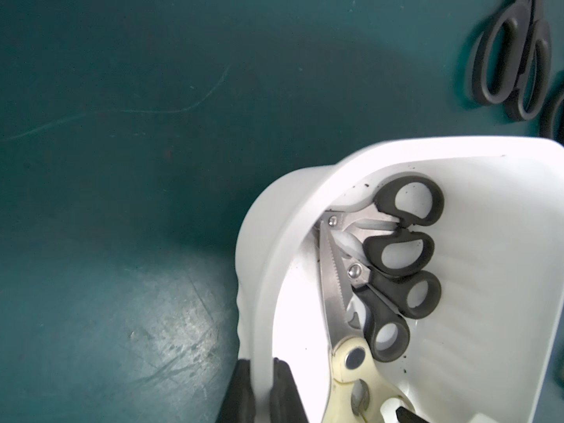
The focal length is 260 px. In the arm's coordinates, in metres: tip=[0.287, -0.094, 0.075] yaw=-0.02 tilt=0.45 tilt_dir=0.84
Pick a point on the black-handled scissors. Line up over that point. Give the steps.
Black-handled scissors: at (527, 44)
Spot straight below the gripper: (231, 303)
Error right in the image ≈ 0.215 m
Error up in the image ≈ 0.158 m
Image right, in the arm's axes = (cos(yaw), sin(yaw)) = (cos(-0.02), sin(-0.02)) = (1.000, -0.020)
Image up, in the arm's axes = (-sin(yaw), cos(yaw)) = (0.020, 1.000)
Move = error right * image right + error up * image up = 0.215 * (1.000, -0.020) + 0.158 * (0.020, 1.000) = (0.218, 0.154) m
Target = tip + move = (0.287, -0.094) + (0.218, 0.154) = (0.505, 0.060) m
Distance to move = sqrt(0.218^2 + 0.154^2) = 0.267 m
Already lined up (within 0.02 m)? 0.267 >= 0.02, so no
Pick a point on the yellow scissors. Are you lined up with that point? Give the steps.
Yellow scissors: at (355, 416)
Spot straight below the gripper: (231, 303)
Error right in the image ≈ 0.080 m
Error up in the image ≈ -0.080 m
Image right, in the arm's axes = (cos(yaw), sin(yaw)) = (cos(-0.02), sin(-0.02)) = (1.000, -0.020)
Image up, in the arm's axes = (-sin(yaw), cos(yaw)) = (0.020, 1.000)
Move = error right * image right + error up * image up = 0.080 * (1.000, -0.020) + (-0.080) * (0.020, 1.000) = (0.078, -0.082) m
Target = tip + move = (0.287, -0.094) + (0.078, -0.082) = (0.365, -0.176) m
Distance to move = sqrt(0.078^2 + (-0.082)^2) = 0.113 m
Lined up (within 0.02 m)? 0.113 >= 0.02, so no
